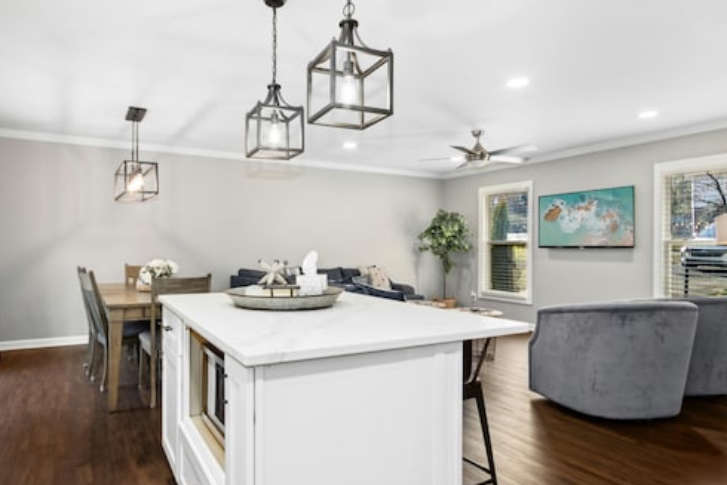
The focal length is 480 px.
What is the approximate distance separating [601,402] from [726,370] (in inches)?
52.1

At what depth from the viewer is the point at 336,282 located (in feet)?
20.7

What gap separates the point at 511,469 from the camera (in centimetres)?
257

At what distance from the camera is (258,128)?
2.24 meters

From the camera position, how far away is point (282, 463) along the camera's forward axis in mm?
1289

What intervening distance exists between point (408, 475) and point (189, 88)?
3393 millimetres

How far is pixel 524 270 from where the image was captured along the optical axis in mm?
6993

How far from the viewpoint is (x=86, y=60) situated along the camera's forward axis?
3.13 metres

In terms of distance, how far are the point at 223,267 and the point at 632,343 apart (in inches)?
185

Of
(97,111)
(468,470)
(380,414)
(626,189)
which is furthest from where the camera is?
(626,189)

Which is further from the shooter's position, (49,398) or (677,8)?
(49,398)

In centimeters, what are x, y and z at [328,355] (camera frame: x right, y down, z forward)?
(-10, 31, 130)

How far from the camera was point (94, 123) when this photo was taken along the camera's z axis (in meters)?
4.69

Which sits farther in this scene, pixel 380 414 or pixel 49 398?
pixel 49 398

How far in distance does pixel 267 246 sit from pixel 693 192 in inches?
196

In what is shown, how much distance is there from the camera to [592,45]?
3165 mm

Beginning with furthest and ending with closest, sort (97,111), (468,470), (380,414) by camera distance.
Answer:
(97,111), (468,470), (380,414)

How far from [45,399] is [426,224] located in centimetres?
607

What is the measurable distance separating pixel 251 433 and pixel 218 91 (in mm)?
3285

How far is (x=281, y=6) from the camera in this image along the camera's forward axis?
250 cm

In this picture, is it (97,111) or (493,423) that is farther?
(97,111)

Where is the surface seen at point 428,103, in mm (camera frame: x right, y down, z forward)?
(561, -1238, 4313)

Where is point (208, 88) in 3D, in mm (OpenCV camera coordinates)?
(-1265, -1251, 3788)
